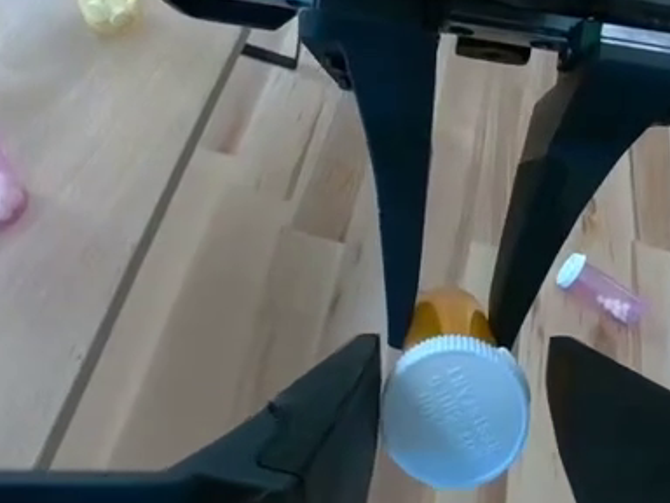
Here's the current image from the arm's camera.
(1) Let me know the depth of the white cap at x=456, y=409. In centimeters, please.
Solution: That's 9.2cm.
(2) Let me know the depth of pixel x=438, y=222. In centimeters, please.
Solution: That's 41.1cm.
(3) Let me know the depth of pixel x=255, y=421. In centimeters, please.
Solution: That's 7.2cm.
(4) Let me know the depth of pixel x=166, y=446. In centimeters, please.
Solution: That's 32.2cm.
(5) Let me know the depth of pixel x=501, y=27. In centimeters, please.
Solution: That's 12.8cm.
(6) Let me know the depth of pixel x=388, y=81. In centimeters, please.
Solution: That's 12.1cm.
